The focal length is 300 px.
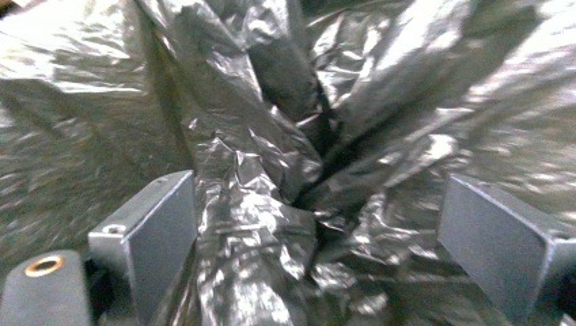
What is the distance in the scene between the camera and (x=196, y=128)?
0.25 metres
